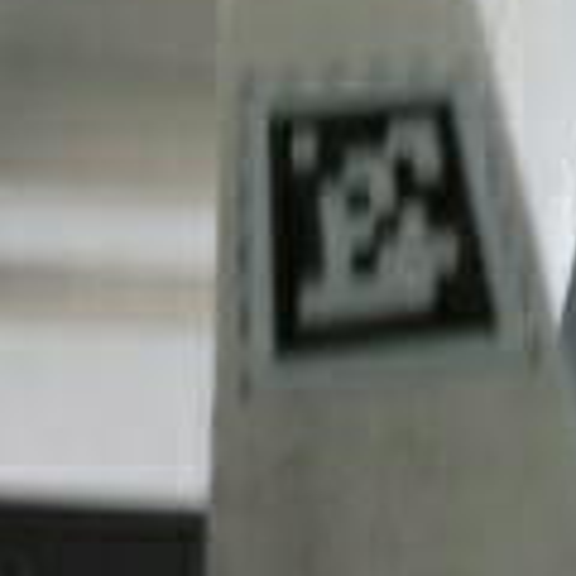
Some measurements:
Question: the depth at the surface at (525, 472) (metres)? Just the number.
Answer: 0.063

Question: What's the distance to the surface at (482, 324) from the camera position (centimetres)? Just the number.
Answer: 7.0

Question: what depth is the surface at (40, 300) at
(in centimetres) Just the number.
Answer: 12.8

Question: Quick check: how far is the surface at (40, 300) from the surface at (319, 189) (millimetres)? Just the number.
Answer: 67

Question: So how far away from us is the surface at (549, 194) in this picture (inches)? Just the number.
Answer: 5.0

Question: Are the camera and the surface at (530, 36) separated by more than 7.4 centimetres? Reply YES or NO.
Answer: YES.

